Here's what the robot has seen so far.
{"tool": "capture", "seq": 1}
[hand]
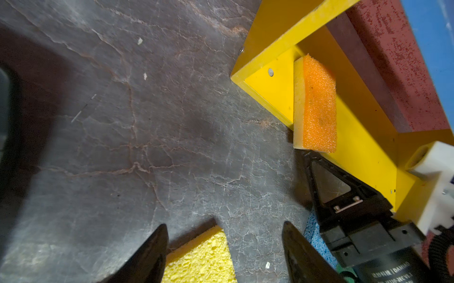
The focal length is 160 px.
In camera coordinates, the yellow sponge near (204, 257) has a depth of 14 cm.
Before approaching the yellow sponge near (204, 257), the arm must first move 2 cm left and 6 cm down.
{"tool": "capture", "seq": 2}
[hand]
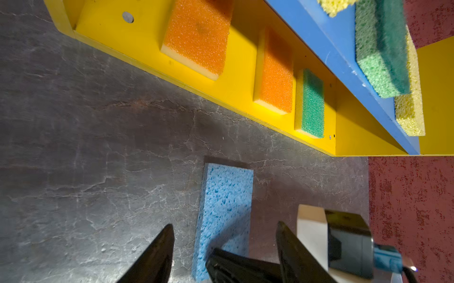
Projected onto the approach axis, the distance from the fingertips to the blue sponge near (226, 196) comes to 9 cm.
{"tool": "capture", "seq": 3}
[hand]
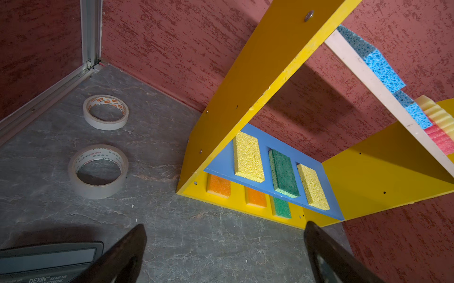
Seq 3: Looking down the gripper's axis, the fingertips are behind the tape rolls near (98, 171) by 22 cm.
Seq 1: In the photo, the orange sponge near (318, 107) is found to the right of the gripper.
